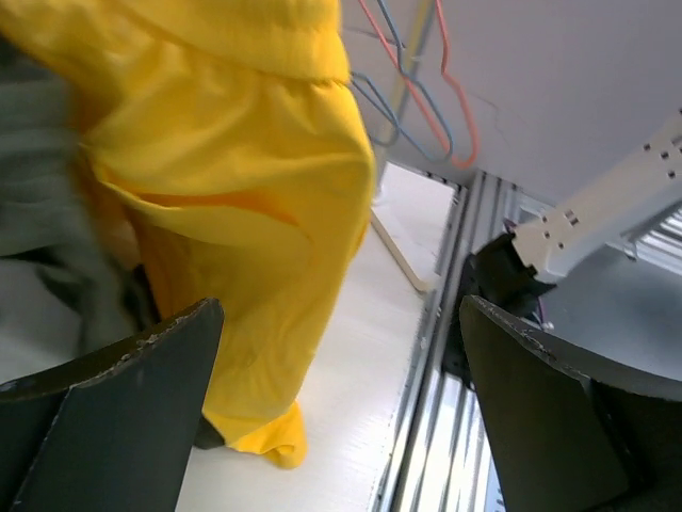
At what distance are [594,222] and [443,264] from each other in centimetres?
24.6

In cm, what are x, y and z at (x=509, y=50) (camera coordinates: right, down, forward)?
(25.2, -29.9, 60.9)

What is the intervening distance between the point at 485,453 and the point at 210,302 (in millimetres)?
454

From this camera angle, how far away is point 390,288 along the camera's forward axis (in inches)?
23.09

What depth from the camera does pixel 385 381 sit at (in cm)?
50.6

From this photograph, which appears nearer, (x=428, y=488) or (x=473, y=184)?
(x=428, y=488)

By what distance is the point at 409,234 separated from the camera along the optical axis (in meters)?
0.650

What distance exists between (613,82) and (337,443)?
24.46 inches

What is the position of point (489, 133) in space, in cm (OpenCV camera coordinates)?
(25.9, -20.5, 71.3)

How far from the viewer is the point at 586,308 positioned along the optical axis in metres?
0.629

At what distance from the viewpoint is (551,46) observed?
58.6 cm

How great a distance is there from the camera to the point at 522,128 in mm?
685

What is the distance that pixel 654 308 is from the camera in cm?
65.4

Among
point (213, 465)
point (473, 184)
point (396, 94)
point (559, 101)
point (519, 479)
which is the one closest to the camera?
point (519, 479)

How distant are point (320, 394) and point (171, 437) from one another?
392 millimetres

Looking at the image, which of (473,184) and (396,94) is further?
(473,184)

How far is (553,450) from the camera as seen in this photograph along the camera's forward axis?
0.277 feet
